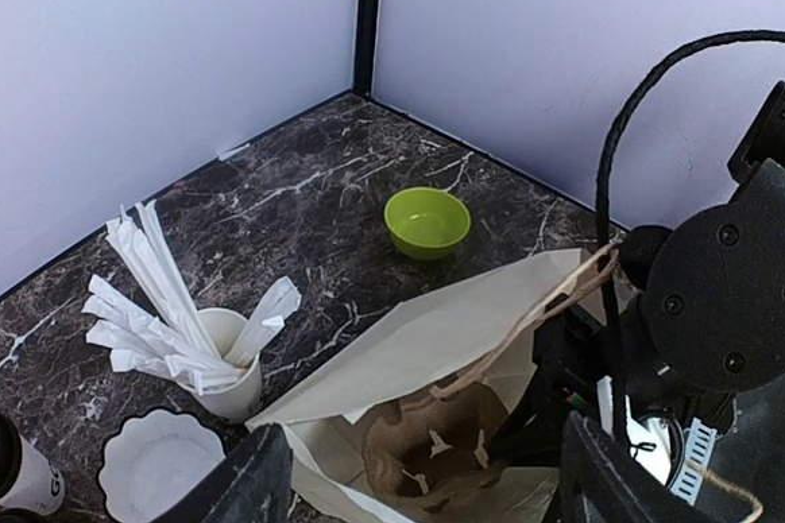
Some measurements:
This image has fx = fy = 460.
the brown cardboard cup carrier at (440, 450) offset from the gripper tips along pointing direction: 15cm
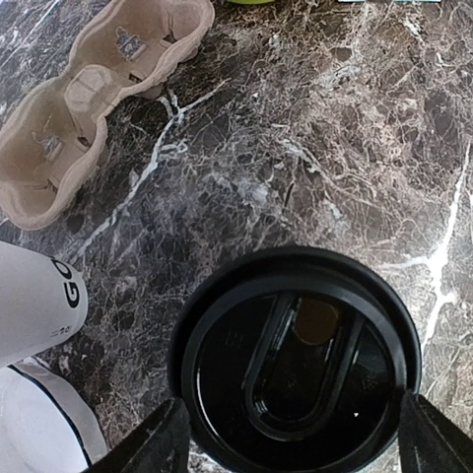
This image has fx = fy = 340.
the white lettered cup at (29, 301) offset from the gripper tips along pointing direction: 5cm
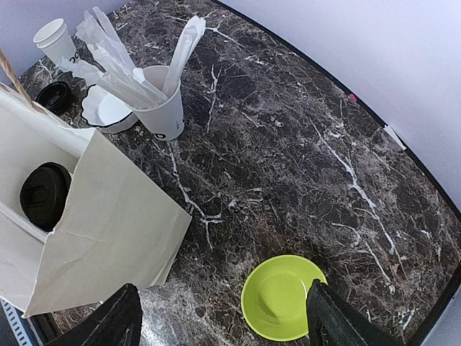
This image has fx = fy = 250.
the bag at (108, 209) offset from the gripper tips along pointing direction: 5cm
